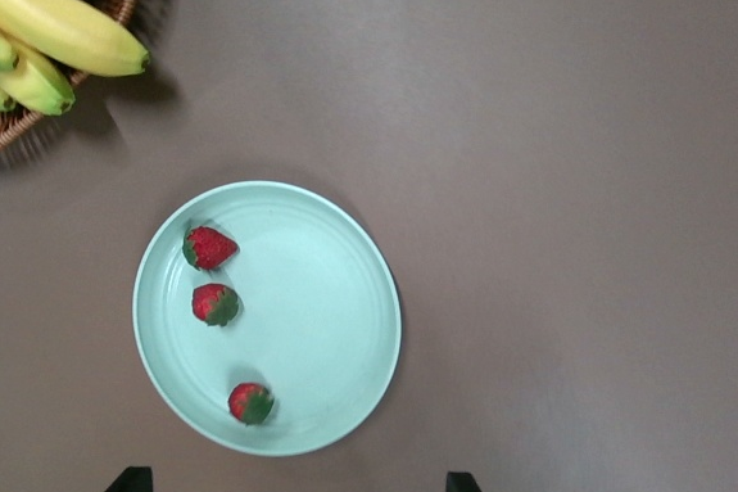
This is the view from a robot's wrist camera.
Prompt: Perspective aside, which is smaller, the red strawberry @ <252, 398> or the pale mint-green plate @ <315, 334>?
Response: red strawberry

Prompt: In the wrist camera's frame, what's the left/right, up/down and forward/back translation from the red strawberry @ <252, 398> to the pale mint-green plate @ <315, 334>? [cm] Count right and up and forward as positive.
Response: (4.6, 4.7, 0.7)

